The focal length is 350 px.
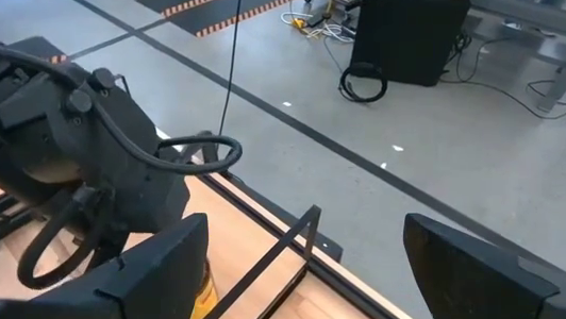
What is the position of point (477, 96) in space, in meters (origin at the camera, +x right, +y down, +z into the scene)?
(1.304, -0.424, 2.350)

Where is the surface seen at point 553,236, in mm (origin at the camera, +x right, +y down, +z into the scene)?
(1258, 359, 1614)

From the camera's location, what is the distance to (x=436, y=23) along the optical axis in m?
2.049

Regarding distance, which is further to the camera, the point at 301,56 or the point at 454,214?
the point at 301,56

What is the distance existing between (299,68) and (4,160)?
7.899 ft

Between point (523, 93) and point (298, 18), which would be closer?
point (523, 93)

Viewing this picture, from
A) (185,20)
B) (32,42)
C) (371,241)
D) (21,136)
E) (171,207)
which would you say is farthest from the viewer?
(185,20)

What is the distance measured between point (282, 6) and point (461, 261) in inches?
136.27

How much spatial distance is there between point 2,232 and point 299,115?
174.1 cm

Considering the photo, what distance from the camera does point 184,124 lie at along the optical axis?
2054 millimetres

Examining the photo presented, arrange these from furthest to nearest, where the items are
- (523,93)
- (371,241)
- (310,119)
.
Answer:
(523,93), (310,119), (371,241)

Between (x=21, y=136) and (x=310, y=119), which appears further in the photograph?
(x=310, y=119)

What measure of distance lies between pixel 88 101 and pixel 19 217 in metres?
0.510

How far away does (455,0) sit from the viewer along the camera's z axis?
1972 millimetres

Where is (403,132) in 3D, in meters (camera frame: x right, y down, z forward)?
(0.717, -0.160, 2.079)

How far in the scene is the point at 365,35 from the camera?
2171mm

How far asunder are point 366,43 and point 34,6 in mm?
2958

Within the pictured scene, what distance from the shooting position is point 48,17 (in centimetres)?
293.5

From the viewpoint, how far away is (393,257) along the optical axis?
151.1 centimetres

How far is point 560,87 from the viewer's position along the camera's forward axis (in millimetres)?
2186

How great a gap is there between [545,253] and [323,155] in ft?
3.642

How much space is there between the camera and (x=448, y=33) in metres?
2.077

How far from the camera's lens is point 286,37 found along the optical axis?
9.252ft
